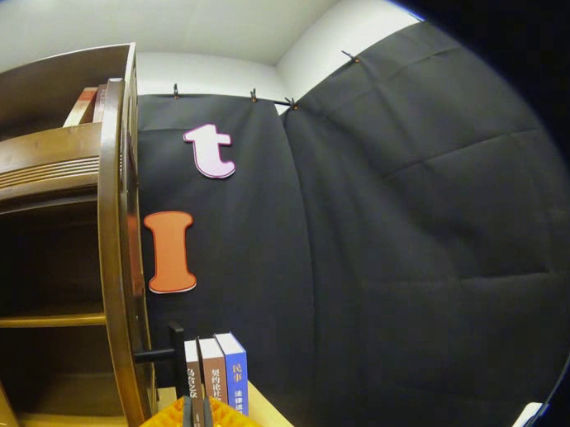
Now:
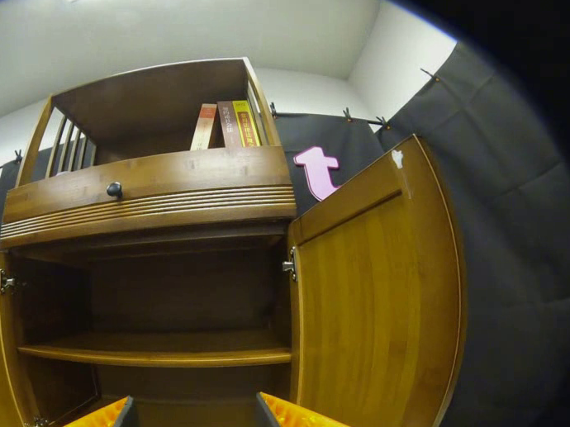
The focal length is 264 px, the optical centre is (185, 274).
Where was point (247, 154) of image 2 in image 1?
[81, 129]
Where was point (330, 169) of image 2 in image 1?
[221, 145]
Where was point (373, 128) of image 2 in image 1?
[279, 108]
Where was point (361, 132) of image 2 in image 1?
[263, 111]
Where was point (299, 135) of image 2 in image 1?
[194, 113]
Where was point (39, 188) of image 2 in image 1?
out of view
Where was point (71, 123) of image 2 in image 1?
out of view
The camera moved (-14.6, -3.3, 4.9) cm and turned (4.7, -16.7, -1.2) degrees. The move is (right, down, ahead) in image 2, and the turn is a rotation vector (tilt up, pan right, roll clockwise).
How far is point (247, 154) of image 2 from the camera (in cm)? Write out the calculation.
Same point in image 1: (81, 129)
Lens distortion: too large to triangulate
Depth by eye ≈ 38.1 cm
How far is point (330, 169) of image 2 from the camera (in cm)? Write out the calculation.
Same point in image 1: (221, 145)
Lens distortion: too large to triangulate
Depth by eye ≈ 84.4 cm
